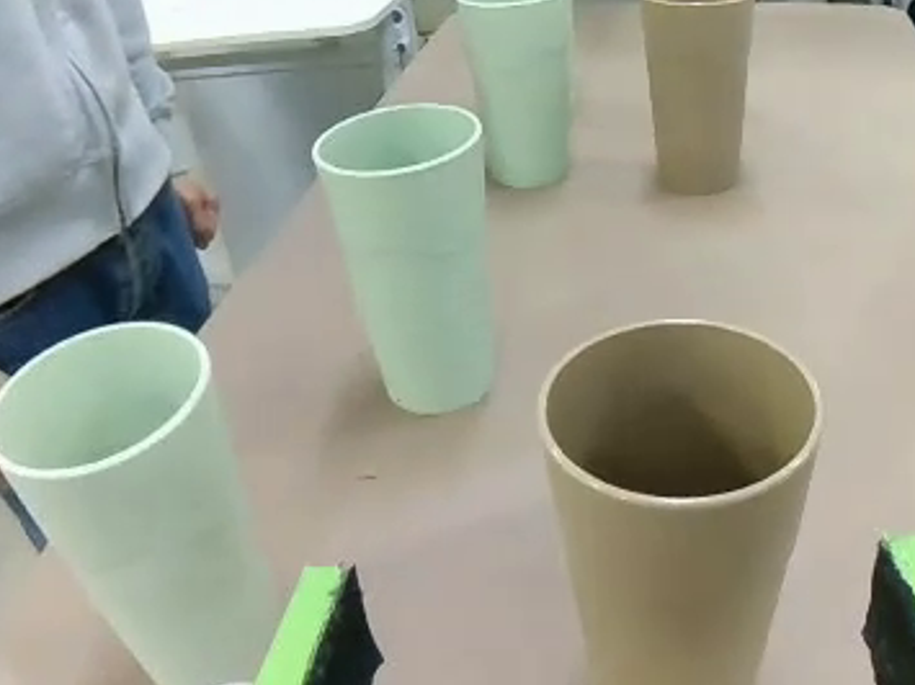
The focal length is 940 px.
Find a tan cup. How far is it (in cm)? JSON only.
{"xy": [681, 524], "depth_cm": 24.8}
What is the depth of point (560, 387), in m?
0.305
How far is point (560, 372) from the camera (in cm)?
30.4
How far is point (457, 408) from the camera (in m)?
0.534
